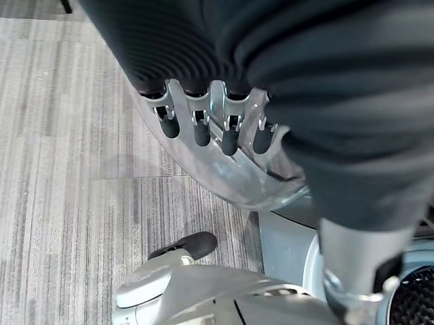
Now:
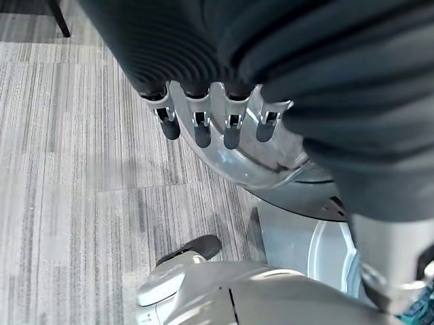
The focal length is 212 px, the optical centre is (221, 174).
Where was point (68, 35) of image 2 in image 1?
[70, 11]
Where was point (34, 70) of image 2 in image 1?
[34, 48]
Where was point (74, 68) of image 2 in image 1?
[75, 47]
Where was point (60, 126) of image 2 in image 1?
[56, 109]
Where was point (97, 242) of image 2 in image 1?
[89, 232]
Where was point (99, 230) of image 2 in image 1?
[92, 219]
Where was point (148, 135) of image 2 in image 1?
[147, 122]
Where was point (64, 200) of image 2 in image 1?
[57, 187]
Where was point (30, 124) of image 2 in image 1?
[26, 106]
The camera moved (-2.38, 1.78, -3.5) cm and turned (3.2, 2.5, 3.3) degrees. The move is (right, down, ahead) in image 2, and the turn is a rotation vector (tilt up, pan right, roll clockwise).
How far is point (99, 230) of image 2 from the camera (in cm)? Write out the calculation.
In image 1: (92, 219)
Lens distortion: small
Without the rotation = (92, 219) rotated by (-3.2, -2.5, -3.3) degrees = (80, 241)
Parallax in x = 80 − 99 = -19 px
Pixels from centre = 80 − 221 = -141 px
Depth = (focal length × move right − pixels from centre × move ahead) / parallax = (212 × (-2.38) − (-141) × (-3.5)) / (-19) = (-504.56 − 493.5) / (-19) = -998.06 / (-19) = 52.5 cm
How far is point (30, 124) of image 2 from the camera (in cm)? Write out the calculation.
In image 1: (26, 106)
Lens distortion: small
Without the rotation = (26, 106) rotated by (-3.2, -2.5, -3.3) degrees = (8, 128)
Parallax in x = 8 − 30 = -22 px
Pixels from centre = 8 − 221 = -213 px
Depth = (focal length × move right − pixels from centre × move ahead) / parallax = (212 × (-2.38) − (-213) × (-3.5)) / (-22) = (-504.56 − 745.5) / (-22) = -1250.06 / (-22) = 56.8 cm
